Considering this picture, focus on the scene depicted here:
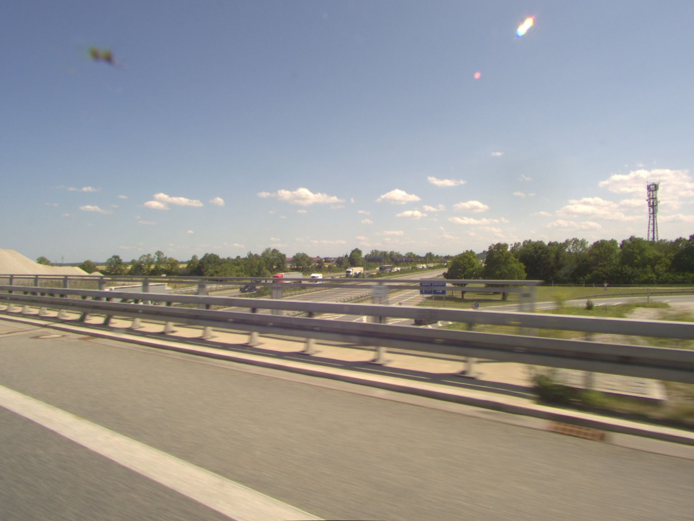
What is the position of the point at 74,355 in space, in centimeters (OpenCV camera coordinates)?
(-482, 161, 730)

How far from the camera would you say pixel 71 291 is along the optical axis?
11.7m

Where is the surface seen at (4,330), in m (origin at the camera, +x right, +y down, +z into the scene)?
(-8.49, 1.66, 10.21)

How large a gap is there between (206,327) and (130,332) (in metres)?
2.18

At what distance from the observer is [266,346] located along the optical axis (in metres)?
7.62

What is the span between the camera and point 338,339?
630cm

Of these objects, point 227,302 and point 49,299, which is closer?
point 227,302

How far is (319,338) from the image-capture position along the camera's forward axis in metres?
6.49

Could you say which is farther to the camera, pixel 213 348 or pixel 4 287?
pixel 4 287

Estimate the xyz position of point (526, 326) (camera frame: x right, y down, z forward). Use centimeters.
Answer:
(211, 75, 510)

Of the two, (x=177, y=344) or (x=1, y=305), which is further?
(x=1, y=305)

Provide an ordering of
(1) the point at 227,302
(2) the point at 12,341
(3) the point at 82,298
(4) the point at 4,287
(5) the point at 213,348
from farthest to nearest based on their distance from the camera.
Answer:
(4) the point at 4,287 > (3) the point at 82,298 > (2) the point at 12,341 > (1) the point at 227,302 > (5) the point at 213,348

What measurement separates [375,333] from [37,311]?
12.9 m

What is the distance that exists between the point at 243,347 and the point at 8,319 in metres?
9.60

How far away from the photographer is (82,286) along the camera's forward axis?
13.5 metres

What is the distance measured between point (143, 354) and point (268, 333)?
7.87 ft

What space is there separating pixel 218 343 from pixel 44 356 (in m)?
2.98

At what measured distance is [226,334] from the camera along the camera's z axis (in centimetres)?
883

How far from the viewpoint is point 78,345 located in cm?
828

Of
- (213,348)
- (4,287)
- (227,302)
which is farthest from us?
(4,287)

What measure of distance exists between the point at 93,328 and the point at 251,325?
5.28 m

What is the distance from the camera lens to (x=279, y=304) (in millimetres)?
7282

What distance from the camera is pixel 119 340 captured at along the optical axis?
345 inches
